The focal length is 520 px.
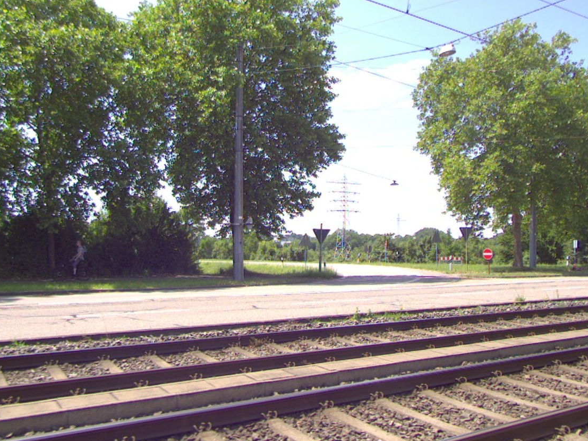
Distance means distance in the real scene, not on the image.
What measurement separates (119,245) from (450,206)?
2713cm

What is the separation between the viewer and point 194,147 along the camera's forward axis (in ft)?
103

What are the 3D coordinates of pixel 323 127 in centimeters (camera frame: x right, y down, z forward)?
(164, -512, 3067)

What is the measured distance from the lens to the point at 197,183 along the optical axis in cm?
3189

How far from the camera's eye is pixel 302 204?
35189 millimetres

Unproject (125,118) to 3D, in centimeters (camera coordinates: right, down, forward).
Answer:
(-856, -497, 2599)

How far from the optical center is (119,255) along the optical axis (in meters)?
28.7

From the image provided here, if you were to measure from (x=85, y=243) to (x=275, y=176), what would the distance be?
1098cm

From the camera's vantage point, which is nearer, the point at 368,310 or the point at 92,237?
the point at 368,310

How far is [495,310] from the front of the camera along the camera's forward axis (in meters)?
12.0

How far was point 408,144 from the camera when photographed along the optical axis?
45.3 m

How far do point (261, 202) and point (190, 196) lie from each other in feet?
17.6

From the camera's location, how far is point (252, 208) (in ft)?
107

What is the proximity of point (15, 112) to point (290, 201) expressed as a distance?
743 inches

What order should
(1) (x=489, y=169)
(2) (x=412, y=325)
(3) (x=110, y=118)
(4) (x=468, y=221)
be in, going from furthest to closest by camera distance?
(4) (x=468, y=221), (1) (x=489, y=169), (3) (x=110, y=118), (2) (x=412, y=325)

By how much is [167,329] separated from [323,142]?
2272cm

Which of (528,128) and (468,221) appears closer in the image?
(528,128)

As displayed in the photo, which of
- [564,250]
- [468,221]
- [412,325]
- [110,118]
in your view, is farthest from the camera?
[564,250]

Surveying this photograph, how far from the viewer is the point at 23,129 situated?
28680mm

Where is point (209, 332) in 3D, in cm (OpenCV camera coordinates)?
(-137, 175, 834)

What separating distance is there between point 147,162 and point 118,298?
42.0 ft

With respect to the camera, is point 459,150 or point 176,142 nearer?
point 176,142

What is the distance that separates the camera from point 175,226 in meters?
31.4
